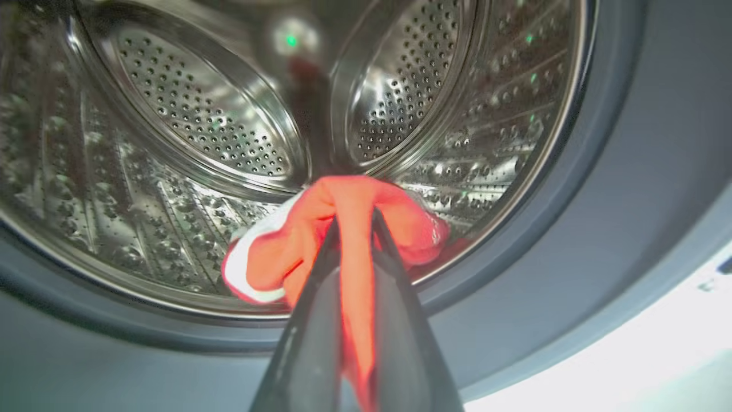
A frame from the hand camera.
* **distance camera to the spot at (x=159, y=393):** 15.9 cm
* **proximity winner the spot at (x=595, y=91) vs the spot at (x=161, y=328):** The spot at (x=595, y=91)
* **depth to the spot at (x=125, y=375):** 15.4 cm
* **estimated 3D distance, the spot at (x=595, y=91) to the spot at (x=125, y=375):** 29.6 cm
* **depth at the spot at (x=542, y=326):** 16.2 cm
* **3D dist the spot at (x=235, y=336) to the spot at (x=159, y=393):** 6.4 cm
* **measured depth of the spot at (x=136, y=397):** 14.9 cm
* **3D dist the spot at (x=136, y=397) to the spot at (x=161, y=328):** 4.9 cm
